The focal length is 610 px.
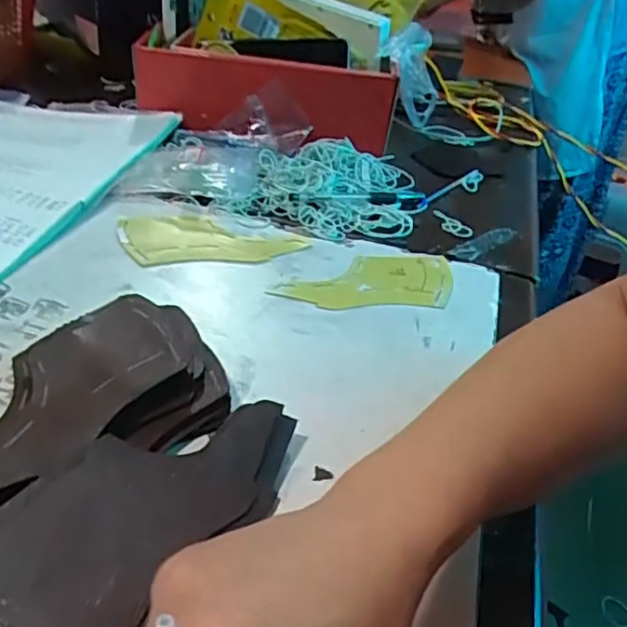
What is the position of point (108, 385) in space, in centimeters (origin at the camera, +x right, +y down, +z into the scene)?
(-11.2, 3.9, 33.3)

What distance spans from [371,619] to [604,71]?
1.298 metres

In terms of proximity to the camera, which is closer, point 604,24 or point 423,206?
point 423,206

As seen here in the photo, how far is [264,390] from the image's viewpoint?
374 millimetres

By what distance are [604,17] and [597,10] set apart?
18 mm

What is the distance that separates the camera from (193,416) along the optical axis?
1.121 feet

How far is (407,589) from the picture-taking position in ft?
0.659

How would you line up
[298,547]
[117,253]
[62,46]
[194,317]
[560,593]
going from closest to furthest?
[298,547] → [194,317] → [117,253] → [62,46] → [560,593]

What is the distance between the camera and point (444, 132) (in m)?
0.786

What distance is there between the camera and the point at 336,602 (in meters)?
0.179

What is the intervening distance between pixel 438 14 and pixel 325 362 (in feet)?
3.620

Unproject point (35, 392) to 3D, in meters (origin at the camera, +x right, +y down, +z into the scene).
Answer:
(-0.148, 0.042, 0.326)

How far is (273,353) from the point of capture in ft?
1.324

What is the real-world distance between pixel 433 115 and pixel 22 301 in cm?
58.3

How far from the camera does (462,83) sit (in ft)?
3.161

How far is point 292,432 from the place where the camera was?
341 millimetres

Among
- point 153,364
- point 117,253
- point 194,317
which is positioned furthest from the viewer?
point 117,253

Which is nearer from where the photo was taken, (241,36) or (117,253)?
(117,253)

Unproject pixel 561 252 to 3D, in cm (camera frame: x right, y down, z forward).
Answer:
(55.5, -13.6, 137.2)

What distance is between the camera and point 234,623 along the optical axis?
168 mm

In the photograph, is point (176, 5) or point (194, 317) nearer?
point (194, 317)

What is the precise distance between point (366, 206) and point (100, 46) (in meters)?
0.487

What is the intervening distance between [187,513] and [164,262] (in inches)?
9.67
